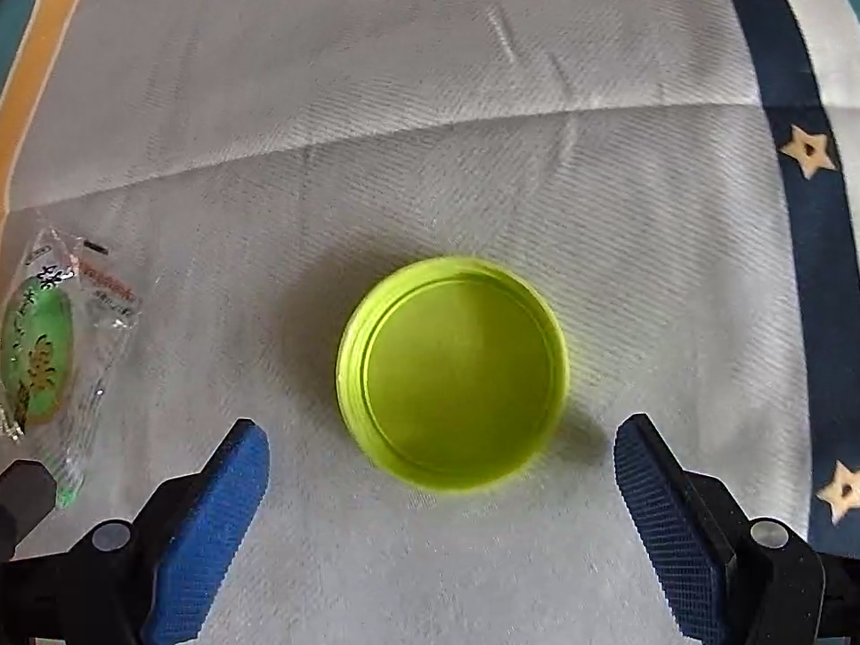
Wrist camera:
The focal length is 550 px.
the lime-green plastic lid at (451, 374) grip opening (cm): 5.7
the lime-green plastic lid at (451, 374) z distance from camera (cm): 13.6
